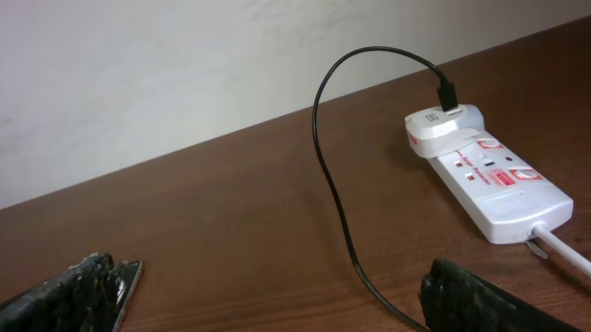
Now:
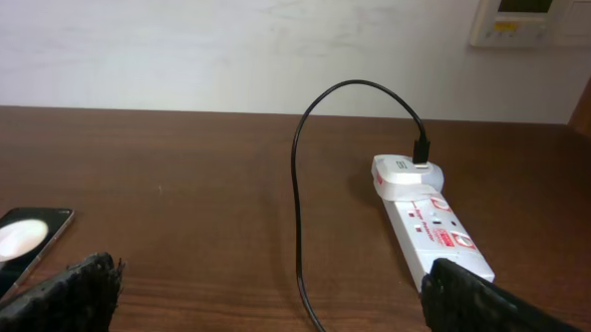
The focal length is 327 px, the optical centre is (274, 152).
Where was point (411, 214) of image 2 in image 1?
[459, 163]
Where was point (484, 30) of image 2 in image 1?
out of view
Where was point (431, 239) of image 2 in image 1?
[488, 183]
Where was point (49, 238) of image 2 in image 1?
[126, 291]
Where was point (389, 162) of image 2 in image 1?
[418, 119]
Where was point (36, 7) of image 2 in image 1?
[61, 94]
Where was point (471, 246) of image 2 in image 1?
[536, 177]
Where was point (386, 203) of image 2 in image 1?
[430, 161]
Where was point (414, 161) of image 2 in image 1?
[445, 109]
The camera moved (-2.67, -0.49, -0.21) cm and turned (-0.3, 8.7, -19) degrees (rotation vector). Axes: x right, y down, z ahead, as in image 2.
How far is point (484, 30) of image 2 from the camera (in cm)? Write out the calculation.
Match in image 1: out of view, so can't triangulate
Depth by eye ≈ 52.9 cm
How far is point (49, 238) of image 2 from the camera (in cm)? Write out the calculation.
Match in image 1: (126, 291)
Lens distortion: small
Without the rotation = (126, 291) rotated by (0.3, -8.7, 19) degrees = (20, 233)
Shift in x = 20 − 49 = -29 px
Pixels from centre = 20 − 274 = -254 px
Depth = (focal length × move right − pixels from centre × move ahead) / shift = (327 × (-2.67) − (-254) × (-0.21)) / (-29) = (-873.09 − 53.34) / (-29) = -926.43 / (-29) = 31.9 cm
